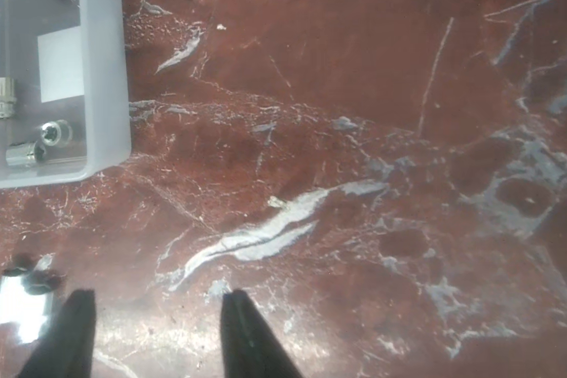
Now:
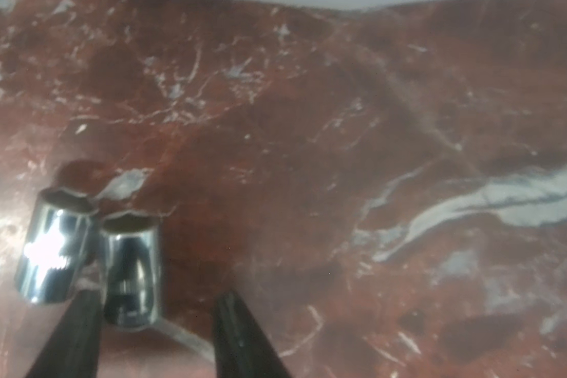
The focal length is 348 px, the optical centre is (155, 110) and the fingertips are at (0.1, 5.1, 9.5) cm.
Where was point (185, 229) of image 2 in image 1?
[73, 282]
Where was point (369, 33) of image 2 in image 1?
[141, 167]
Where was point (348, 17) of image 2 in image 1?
[130, 162]
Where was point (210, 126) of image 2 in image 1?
[76, 227]
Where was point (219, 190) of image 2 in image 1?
[86, 259]
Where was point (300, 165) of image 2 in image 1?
[121, 241]
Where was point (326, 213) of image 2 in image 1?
[138, 266]
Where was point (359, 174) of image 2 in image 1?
[151, 242]
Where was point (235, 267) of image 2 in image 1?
[99, 301]
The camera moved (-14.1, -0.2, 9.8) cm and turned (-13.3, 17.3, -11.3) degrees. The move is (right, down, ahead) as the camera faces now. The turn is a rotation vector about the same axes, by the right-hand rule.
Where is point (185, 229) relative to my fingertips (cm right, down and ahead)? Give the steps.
Match in image 1: (73, 282)
Lens distortion: small
With the camera's turn undone = (73, 282) rotated by (13.3, -17.3, 11.3) degrees = (-65, 176)
Parallax in x = -65 − 185 = -250 px
Pixels from centre = -65 − 155 = -220 px
Depth = (focal length × move right − pixels from centre × move ahead) ÷ parallax = (348 × (-14.1) − (-220) × 9.8) ÷ (-250) = (-4906.8 − (-2156)) ÷ (-250) = -2750.8 ÷ (-250) = 11.0 cm
Right of the camera ≈ 1.0 cm
Down from the camera ≈ 3.5 cm
Offset = (right, down, depth) − fingertips = (1.0, 3.5, 11.0) − (0.1, 5.1, 9.5) = (0.9, -1.6, 1.5) cm
Between the fingers? no
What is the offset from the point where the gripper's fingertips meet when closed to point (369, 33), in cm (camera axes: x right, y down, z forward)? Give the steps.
Match in image 1: (141, 167)
Lens distortion: small
With the camera's turn undone = (141, 167) rotated by (13.3, -17.3, 11.3) degrees = (28, 72)
Parallax in x = 28 − 369 = -341 px
Pixels from centre = 28 − 155 = -127 px
Depth = (focal length × move right − pixels from centre × move ahead) ÷ parallax = (348 × (-14.1) − (-127) × 9.8) ÷ (-341) = (-4906.8 − (-1244.6)) ÷ (-341) = -3662.2 ÷ (-341) = 10.7 cm
Right of the camera ≈ 6.6 cm
Down from the camera ≈ -2.2 cm
Offset = (right, down, depth) − fingertips = (6.6, -2.2, 10.7) − (0.1, 5.1, 9.5) = (6.5, -7.3, 1.2) cm
Between the fingers? no
